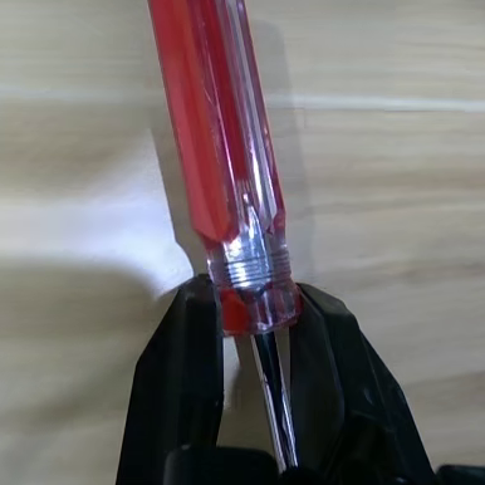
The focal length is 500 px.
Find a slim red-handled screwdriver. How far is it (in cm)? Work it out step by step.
Pixel: (216, 106)
Opposite edges: (192, 224), (283, 206)
Apparent span = sqrt((283 - 192)^2 + (224 - 206)^2) = 93 px
Physical span ≈ 2.0 cm
Distance = focal length * physical span / apparent span = 500 * 2.0 / 93 = 10.8 cm
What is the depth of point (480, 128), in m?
0.149
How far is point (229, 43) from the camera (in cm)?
10.3
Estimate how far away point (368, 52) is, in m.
0.146
